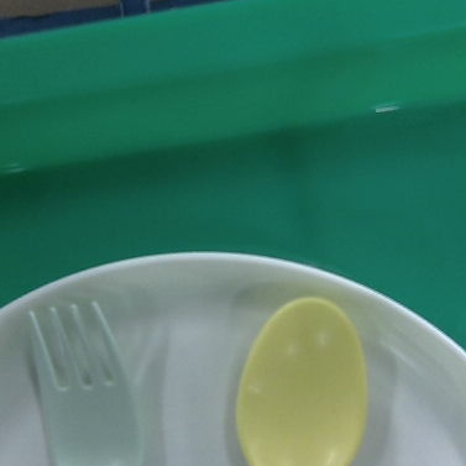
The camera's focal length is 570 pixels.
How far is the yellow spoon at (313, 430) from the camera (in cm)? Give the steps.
Actual size ≈ 3.3 cm
Endpoints: (237, 430), (362, 430)
Size in pixels = 362 - 237 = 125 px
Depth = focal length × actual size / size in pixels = 570 × 3.3 / 125 = 15.0 cm
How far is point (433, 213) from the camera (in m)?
0.158
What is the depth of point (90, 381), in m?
0.149
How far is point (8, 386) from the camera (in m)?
0.153
